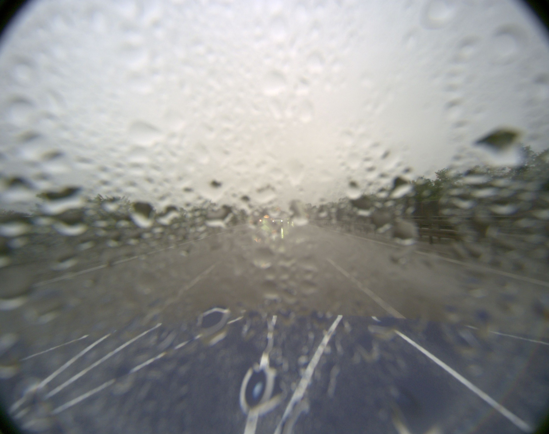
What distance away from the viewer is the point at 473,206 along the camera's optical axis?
1079 inches

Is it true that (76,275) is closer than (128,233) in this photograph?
Yes

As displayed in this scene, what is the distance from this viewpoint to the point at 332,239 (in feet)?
40.5

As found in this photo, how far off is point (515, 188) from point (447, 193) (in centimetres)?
960

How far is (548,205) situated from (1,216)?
114m

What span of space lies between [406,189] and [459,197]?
16.0 m

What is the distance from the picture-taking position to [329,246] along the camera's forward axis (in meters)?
10.2

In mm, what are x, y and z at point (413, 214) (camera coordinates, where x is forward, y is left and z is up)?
(39724, -28445, 1031)

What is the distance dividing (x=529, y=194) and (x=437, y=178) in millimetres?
19638

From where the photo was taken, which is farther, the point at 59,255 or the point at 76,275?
the point at 59,255

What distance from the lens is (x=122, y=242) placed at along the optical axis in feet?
40.3

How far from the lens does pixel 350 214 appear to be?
75596 millimetres

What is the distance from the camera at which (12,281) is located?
5691mm

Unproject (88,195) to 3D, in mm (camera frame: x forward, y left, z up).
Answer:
(19850, 19281, 2443)

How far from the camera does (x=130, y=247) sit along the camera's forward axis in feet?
39.5

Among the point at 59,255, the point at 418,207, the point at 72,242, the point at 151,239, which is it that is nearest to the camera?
the point at 59,255

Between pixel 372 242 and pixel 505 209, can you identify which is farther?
pixel 505 209

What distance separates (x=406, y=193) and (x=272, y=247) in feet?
158

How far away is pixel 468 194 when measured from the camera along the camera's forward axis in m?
29.8

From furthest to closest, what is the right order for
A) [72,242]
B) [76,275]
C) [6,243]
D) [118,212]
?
[118,212]
[72,242]
[6,243]
[76,275]

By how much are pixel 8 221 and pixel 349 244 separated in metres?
97.5

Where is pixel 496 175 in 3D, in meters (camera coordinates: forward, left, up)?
(28.91, -33.16, 6.48)

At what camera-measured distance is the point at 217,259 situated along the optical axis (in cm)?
781
